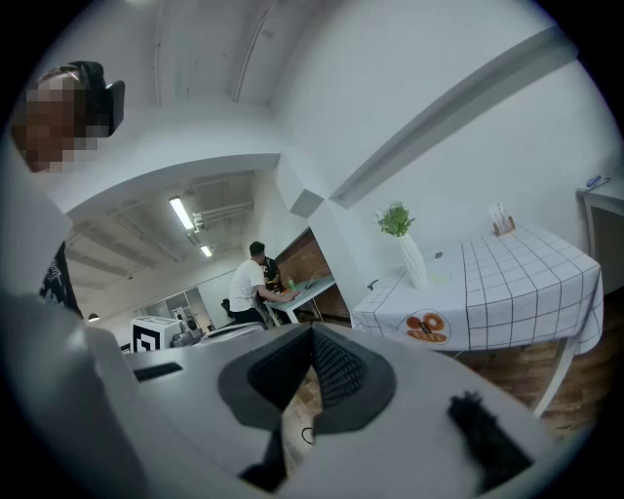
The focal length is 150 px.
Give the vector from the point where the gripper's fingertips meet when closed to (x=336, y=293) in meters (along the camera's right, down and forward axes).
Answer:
(0.311, 0.553, 1.883)

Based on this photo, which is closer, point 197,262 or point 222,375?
point 222,375

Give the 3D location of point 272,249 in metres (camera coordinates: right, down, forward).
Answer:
(-0.894, -0.027, 3.032)

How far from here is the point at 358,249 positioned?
125.7 cm

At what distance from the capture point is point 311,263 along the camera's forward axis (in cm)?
225.0

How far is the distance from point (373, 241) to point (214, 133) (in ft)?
6.15

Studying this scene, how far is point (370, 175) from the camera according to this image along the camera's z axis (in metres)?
1.04

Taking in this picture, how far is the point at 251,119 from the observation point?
4.239ft

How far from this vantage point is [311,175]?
1270 millimetres

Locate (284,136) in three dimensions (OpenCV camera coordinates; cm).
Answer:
(-34.7, -127.8, 140.2)

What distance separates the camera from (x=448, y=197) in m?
0.68

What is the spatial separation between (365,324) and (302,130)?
163.7 centimetres

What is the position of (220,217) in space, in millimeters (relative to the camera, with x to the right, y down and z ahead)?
(-2267, -784, 3157)

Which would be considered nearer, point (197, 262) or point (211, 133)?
point (211, 133)

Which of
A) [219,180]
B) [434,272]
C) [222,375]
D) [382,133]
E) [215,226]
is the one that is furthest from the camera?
[215,226]

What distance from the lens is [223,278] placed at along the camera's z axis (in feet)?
16.94

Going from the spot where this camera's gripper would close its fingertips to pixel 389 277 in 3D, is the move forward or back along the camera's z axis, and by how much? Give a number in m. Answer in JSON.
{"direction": "forward", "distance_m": 0.661}

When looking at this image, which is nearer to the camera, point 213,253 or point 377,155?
point 377,155

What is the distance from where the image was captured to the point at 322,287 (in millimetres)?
1619

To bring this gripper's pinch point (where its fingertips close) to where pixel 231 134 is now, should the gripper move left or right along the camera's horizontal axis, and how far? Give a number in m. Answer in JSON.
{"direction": "left", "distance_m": 0.841}

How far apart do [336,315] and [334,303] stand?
0.23 meters

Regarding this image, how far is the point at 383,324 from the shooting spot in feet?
1.53

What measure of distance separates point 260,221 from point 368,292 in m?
2.71

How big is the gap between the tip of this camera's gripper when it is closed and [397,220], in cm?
51.3

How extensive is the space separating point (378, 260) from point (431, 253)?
0.52 meters

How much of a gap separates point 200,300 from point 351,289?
5.92 metres

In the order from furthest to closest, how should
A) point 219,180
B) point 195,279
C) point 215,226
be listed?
1. point 195,279
2. point 215,226
3. point 219,180
